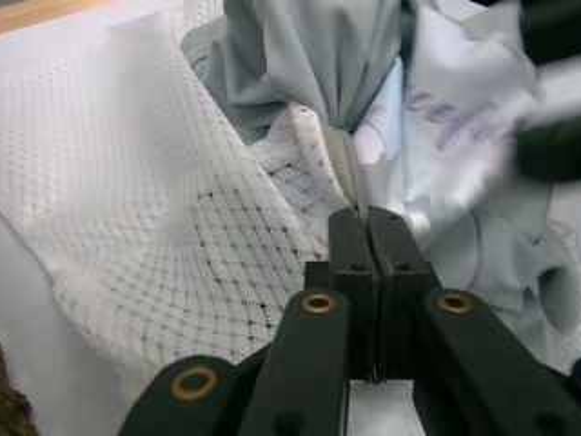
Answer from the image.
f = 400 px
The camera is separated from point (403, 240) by 8.7 centimetres.
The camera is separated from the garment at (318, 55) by 13.9 centimetres.
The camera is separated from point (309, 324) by 6.5 centimetres.
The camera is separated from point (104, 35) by 29.6 centimetres.
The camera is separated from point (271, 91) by 15.6 centimetres.
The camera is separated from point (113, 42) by 28.7 centimetres.
